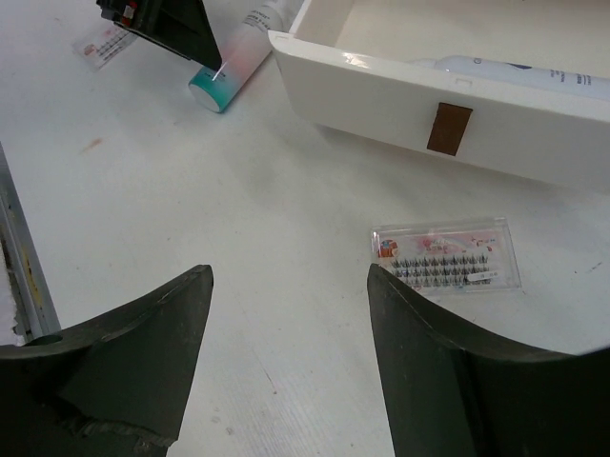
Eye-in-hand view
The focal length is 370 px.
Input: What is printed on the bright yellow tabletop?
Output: The tabletop is not yellow; it is a white or light grey surface with a few small marks and no visible printing.
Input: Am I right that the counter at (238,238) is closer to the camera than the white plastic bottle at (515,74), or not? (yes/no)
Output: no
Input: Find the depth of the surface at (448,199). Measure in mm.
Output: Around 346mm.
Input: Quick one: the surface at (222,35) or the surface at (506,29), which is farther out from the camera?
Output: I think the surface at (222,35).
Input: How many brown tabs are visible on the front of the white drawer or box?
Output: There is one brown tab on the front.
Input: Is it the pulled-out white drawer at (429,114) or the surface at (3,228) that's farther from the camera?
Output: Farther: the surface at (3,228)
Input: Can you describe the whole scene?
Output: Two black gripper fingers reach over a pale, slightly marked surface. An open white drawer or box with a bottle-like item inside sits at the upper right, with a clear flat packet holding rows of small dark tufts below it. At the upper left are a cylindrical container with a teal end, part of a black object, and another small packet.
